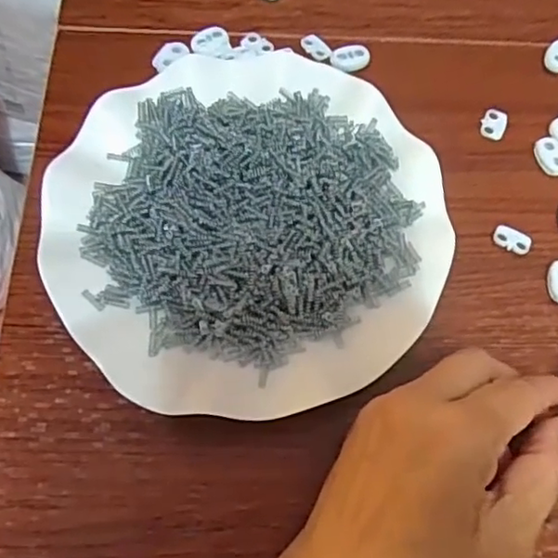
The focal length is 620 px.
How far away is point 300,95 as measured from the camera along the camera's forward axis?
324 millimetres

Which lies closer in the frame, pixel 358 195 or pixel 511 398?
pixel 511 398

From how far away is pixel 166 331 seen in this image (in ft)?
0.903

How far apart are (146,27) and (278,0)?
0.266 ft

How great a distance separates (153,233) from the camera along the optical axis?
29.2 cm

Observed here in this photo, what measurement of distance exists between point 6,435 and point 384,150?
0.221m

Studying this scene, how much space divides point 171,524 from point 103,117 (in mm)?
194

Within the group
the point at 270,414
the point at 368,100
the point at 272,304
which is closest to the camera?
the point at 270,414

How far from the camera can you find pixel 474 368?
0.249 metres

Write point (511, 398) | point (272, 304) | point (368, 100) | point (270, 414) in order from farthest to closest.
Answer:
point (368, 100), point (272, 304), point (270, 414), point (511, 398)

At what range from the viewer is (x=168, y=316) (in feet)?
0.915

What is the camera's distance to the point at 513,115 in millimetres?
349

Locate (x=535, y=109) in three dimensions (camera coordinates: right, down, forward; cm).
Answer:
(14.4, -9.6, 35.0)

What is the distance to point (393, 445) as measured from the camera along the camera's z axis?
0.720 ft

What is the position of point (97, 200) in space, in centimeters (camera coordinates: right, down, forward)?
(-8.6, -3.7, 29.6)

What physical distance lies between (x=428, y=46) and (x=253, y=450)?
25.1cm

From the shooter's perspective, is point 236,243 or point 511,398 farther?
point 236,243

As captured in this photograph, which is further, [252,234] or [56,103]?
[56,103]

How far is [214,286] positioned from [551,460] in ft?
0.513

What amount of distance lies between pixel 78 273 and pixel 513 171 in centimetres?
23.0

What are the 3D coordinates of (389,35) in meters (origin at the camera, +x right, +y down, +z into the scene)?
(0.065, -0.143, 0.367)

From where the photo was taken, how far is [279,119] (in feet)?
1.044

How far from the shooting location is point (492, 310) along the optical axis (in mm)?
306
